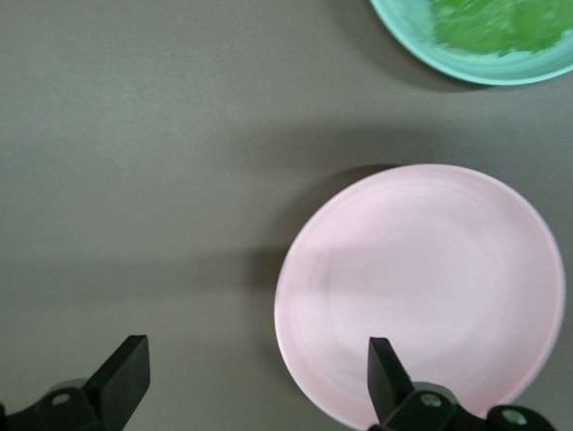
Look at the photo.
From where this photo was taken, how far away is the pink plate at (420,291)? about 283 millimetres
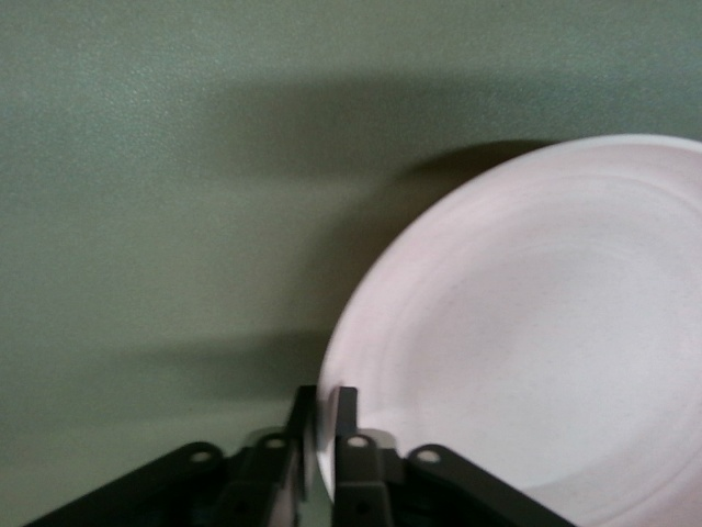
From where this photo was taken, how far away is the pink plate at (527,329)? about 173 millimetres
